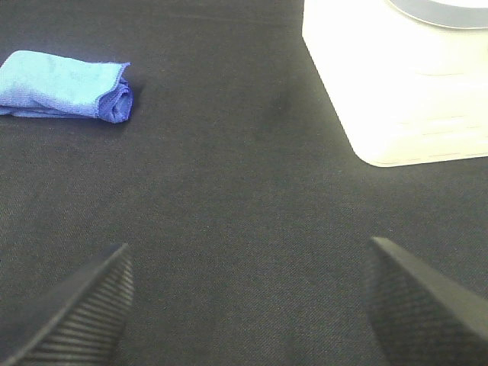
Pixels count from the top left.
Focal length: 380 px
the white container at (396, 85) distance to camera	34.7 centimeters
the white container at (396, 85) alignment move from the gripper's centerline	right by 14.3 centimeters, then up by 2.0 centimeters
